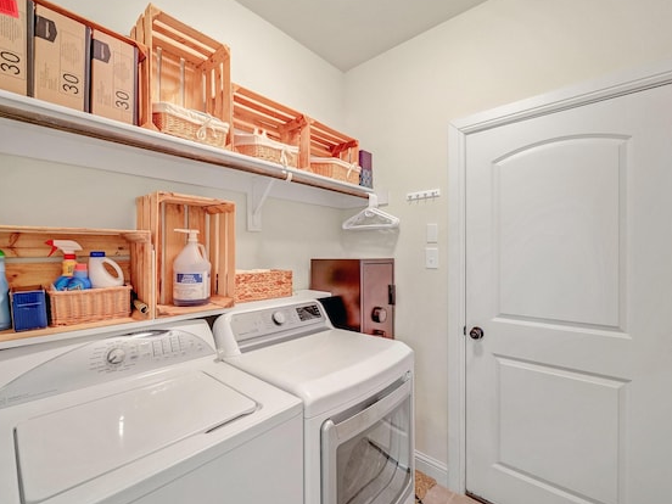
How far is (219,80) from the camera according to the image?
1439mm

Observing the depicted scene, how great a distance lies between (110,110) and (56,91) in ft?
0.46

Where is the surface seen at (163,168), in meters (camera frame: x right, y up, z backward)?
(-0.80, 0.38, -1.41)

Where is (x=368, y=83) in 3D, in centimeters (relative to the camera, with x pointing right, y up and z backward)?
(22, 123, -233)

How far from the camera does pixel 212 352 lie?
125 centimetres

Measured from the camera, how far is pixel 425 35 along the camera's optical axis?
6.68 ft

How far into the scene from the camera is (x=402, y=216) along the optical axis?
83.5 inches

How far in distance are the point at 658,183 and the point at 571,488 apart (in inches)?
57.2

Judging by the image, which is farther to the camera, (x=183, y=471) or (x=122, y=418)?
(x=122, y=418)

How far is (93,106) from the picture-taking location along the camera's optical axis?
99 cm

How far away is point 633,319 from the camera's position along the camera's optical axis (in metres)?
1.45

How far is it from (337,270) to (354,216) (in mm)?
479

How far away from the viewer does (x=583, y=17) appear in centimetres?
155

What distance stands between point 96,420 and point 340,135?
72.4 inches

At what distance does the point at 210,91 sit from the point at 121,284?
0.97m

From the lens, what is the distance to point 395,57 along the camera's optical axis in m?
2.17

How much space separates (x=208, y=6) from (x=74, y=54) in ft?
3.08

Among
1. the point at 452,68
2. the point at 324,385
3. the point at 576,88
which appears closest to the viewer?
the point at 324,385

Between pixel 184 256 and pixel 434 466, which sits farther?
pixel 434 466

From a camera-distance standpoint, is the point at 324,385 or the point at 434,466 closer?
the point at 324,385

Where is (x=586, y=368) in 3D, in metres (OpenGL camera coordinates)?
(1.17, -0.55, -1.55)

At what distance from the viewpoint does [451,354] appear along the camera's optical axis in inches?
74.6

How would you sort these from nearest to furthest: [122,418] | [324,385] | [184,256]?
[122,418] → [324,385] → [184,256]
